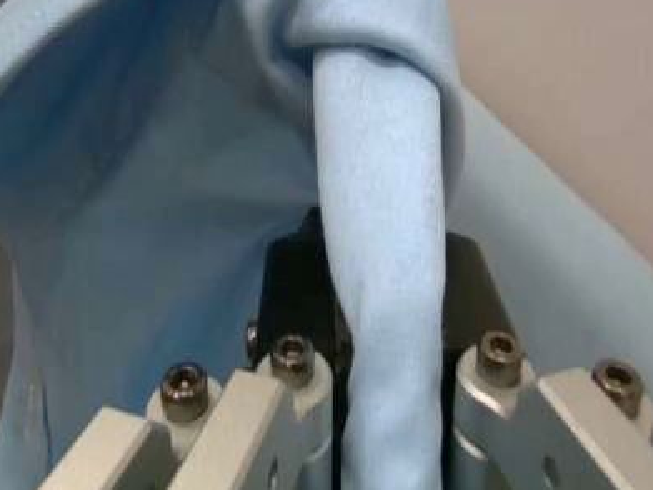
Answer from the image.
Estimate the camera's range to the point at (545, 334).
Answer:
25.6 in
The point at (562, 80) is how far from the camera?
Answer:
28.1 in
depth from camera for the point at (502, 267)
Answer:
26.5 in
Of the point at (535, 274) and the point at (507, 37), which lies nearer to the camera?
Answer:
the point at (535, 274)
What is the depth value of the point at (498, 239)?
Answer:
26.7 in
